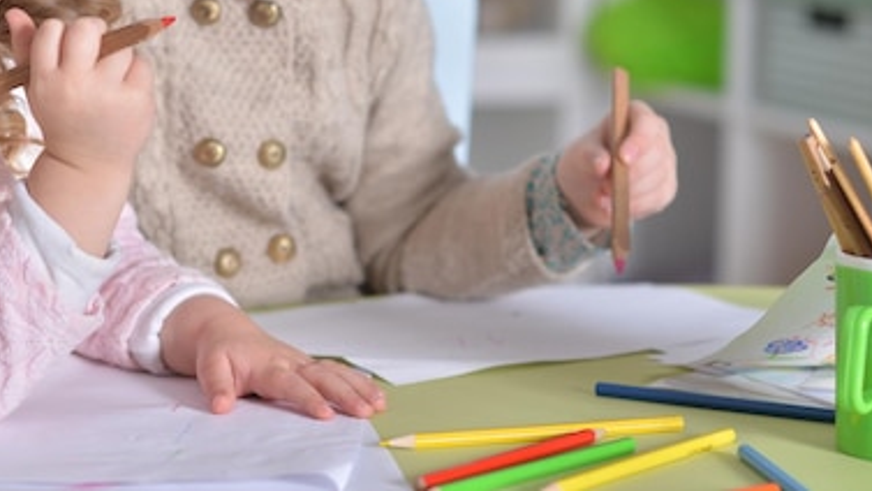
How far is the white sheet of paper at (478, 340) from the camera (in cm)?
207.4
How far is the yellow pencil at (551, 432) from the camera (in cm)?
181.3
